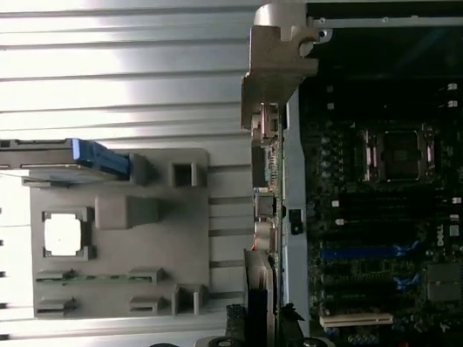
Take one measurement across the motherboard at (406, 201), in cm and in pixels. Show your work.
Actual size ≈ 30.5 cm
Edge pixels: (404, 331), (408, 81)
Size in the image = √((408 - 404)² + (331 - 81)²) = 250 px
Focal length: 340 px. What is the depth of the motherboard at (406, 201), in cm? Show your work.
Distance = focal length · actual size / size in the image = 340 · 30.5 / 250 = 41.5 cm
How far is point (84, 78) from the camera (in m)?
0.424
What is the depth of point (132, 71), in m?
0.425
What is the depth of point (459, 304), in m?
0.424
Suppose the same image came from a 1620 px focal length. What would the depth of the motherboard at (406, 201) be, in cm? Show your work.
Distance = focal length · actual size / size in the image = 1620 · 30.5 / 250 = 197.6 cm
